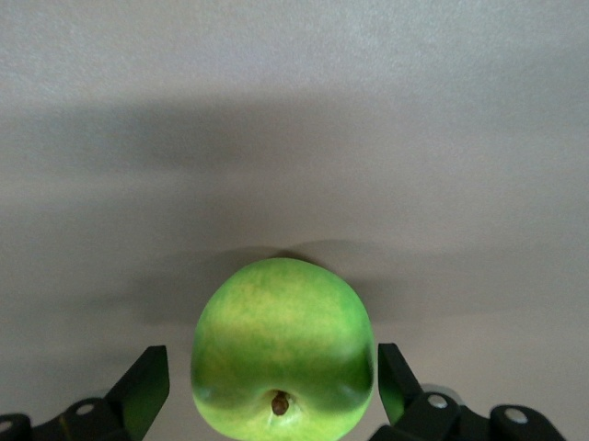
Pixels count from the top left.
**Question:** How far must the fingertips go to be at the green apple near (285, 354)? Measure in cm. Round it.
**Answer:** About 4 cm

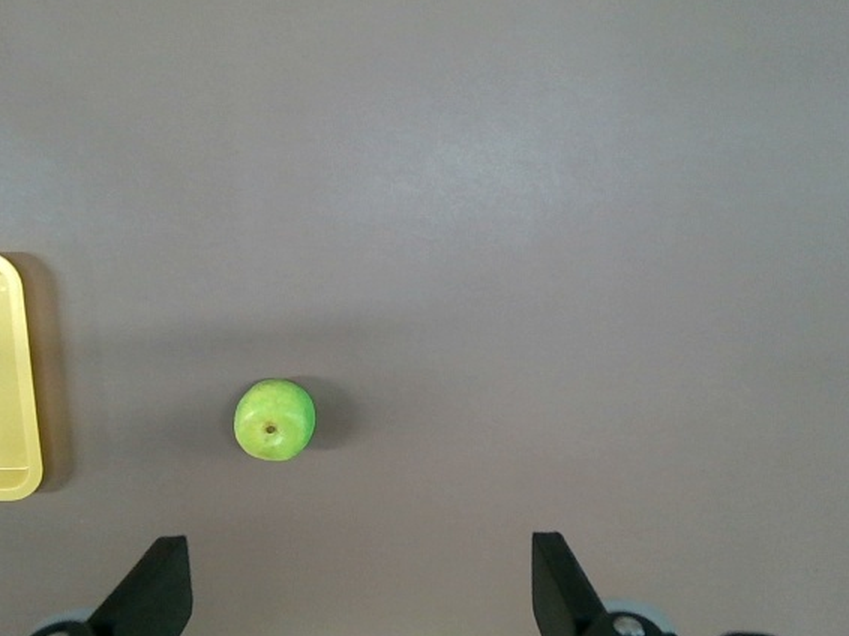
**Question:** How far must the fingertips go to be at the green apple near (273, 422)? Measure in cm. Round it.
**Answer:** About 42 cm

